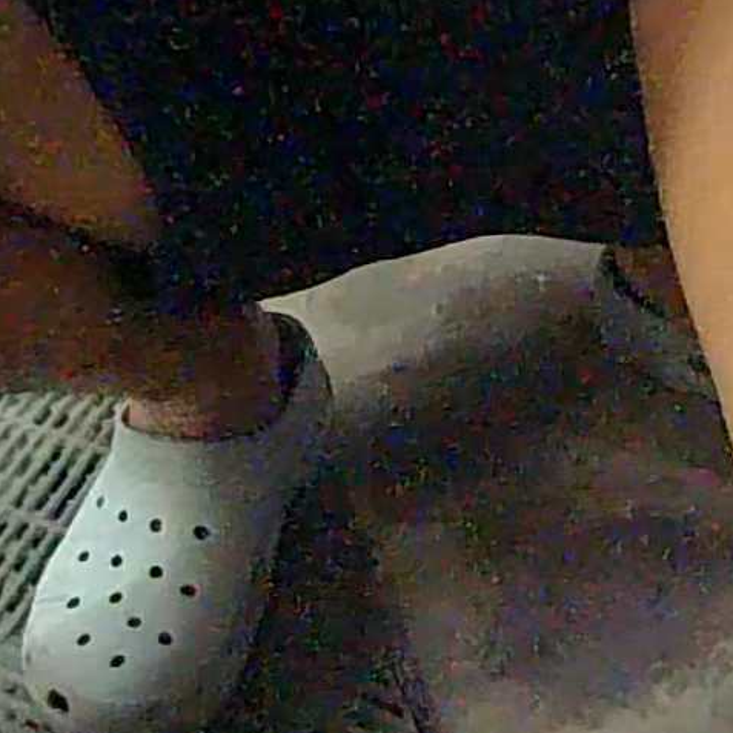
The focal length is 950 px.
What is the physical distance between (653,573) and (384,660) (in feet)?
0.55

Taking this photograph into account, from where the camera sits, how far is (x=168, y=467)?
1.684 feet

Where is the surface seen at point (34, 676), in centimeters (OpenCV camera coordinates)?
(-16.5, 15.6, 46.5)

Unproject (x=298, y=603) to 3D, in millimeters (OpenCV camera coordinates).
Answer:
(-37, 129, 505)

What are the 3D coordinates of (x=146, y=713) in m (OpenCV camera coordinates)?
(-0.106, 0.167, 0.440)

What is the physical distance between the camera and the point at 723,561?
0.53m

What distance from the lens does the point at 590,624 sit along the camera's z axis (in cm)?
52.2

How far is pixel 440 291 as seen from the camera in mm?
696

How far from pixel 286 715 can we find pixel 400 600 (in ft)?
0.32

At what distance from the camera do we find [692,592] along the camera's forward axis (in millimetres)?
524

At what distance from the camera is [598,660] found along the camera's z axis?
505mm

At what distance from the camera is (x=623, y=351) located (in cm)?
61.6

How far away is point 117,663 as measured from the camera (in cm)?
45.2

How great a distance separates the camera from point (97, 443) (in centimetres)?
62.5
